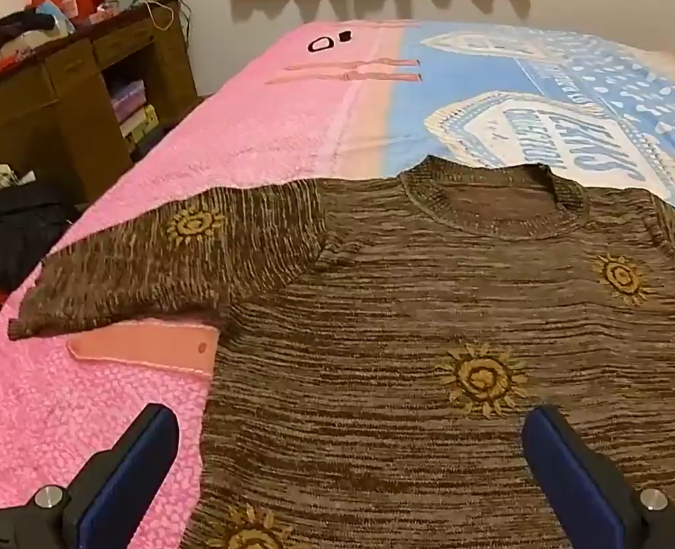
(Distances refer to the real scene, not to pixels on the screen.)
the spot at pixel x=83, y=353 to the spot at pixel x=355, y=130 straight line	36.3 centimeters.
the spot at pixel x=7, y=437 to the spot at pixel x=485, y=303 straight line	33.4 centimeters.
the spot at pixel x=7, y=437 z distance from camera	19.6 centimeters.
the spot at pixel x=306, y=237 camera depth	30.9 centimeters.
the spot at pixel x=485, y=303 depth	25.7 centimeters.
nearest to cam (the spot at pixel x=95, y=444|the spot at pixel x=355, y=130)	The spot at pixel x=95, y=444.
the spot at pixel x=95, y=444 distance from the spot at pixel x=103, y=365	5.7 centimeters.
